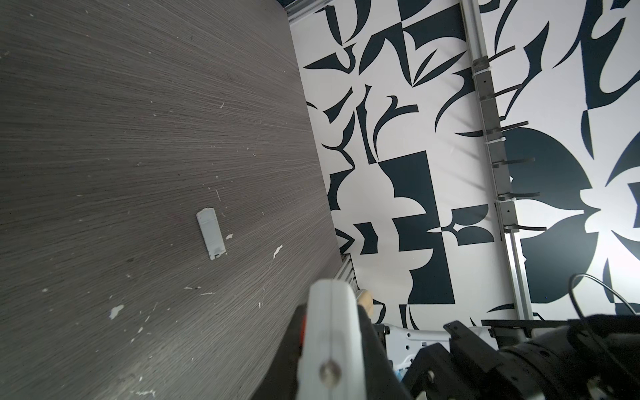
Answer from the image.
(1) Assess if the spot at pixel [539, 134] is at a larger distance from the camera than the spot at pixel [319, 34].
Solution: No
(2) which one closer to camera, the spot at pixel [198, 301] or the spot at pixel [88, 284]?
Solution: spot at pixel [88, 284]
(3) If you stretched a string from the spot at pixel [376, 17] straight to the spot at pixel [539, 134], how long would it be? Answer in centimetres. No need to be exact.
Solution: 49
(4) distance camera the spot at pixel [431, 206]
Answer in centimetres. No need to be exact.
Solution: 63
